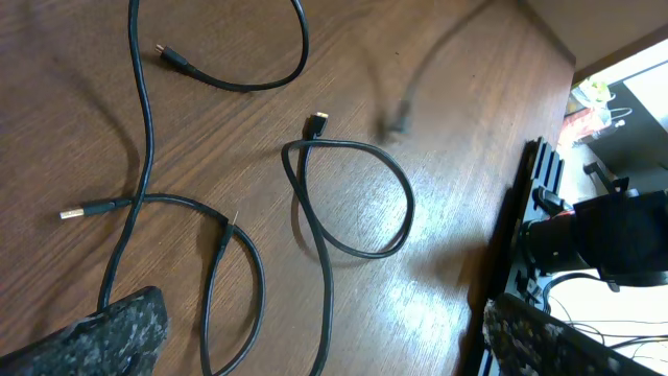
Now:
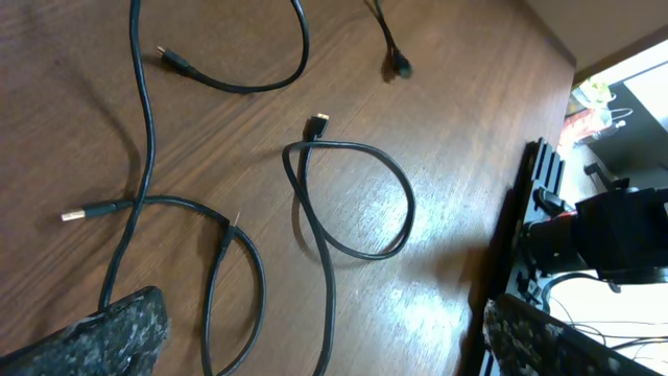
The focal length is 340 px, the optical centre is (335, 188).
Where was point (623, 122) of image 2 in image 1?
[622, 122]
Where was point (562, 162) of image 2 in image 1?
[561, 161]
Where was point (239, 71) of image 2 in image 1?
[238, 69]
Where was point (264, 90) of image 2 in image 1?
[263, 88]
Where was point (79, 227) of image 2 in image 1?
[78, 225]
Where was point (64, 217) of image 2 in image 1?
[62, 215]
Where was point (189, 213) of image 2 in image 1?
[188, 211]
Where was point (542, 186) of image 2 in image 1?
[541, 185]
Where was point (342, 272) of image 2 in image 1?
[342, 270]
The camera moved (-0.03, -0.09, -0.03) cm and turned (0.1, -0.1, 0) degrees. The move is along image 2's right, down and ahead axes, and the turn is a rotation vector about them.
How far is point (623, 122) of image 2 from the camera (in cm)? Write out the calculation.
In image 1: (622, 122)
Lens distortion: small
Corrected for the turn = (622, 122) rotated by (-0.1, 0.1, 0) degrees = (623, 123)
Shift in y = 123 - 122 = 1 px, too small to triangulate
Depth ≈ 214.5 cm
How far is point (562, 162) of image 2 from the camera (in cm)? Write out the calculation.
In image 1: (561, 161)
Lens distortion: small
Corrected for the turn = (561, 161) rotated by (-0.1, 0.1, 0) degrees = (562, 162)
Shift in x = 562 - 562 = 0 px, too small to triangulate
Depth ≈ 52.6 cm
